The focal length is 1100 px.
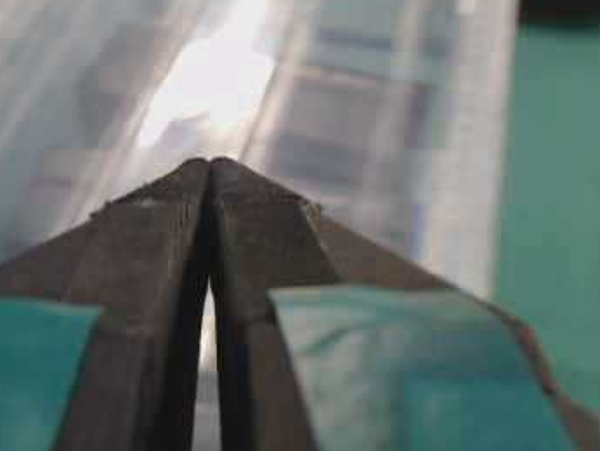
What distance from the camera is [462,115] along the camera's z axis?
36.9 centimetres

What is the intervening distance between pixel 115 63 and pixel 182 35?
1.38 inches

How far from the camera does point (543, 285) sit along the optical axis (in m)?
0.455

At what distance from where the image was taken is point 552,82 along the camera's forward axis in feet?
1.788

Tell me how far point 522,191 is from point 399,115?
0.240ft

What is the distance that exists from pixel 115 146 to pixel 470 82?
5.75 inches

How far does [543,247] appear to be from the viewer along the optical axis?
46.9 centimetres

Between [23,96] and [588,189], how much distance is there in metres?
0.246

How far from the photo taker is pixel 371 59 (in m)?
0.477

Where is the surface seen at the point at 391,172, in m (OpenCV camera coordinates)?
(0.035, -0.021, 0.432)

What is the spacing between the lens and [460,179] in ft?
1.134

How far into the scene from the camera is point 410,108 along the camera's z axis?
17.97 inches

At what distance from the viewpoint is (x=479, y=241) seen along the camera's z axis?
326 mm

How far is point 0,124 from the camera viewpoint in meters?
0.408

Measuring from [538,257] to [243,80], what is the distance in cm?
14.2

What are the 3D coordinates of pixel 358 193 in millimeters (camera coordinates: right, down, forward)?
(22, -12, 426)

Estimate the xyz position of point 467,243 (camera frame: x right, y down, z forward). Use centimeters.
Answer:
(4.8, 0.5, 32.5)
